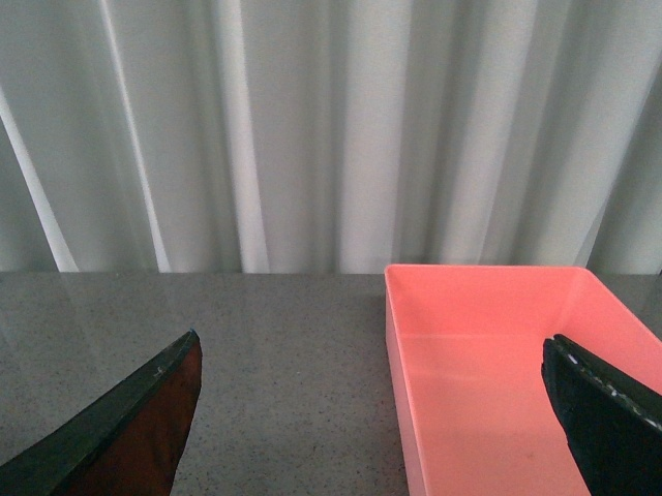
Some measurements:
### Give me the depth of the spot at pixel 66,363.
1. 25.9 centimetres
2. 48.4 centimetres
2

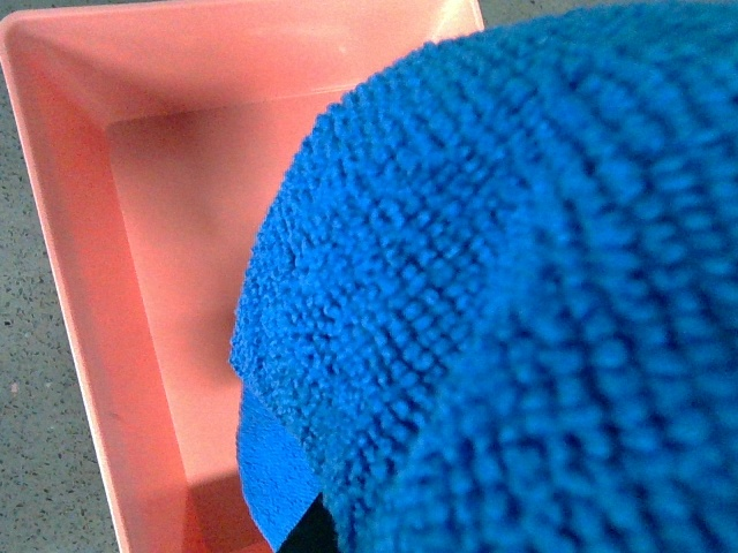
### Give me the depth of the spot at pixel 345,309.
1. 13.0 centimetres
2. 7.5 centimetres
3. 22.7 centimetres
2

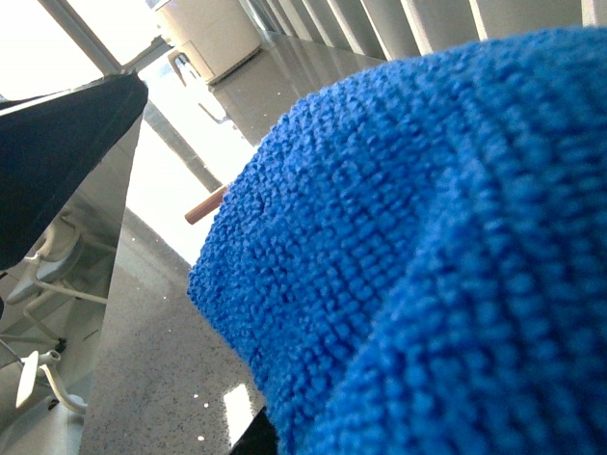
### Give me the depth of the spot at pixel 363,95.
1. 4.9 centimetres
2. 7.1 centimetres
2

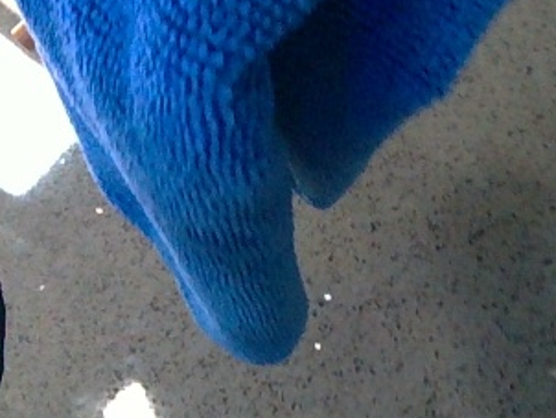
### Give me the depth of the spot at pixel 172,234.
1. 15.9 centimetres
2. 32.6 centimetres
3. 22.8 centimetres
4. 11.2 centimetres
4

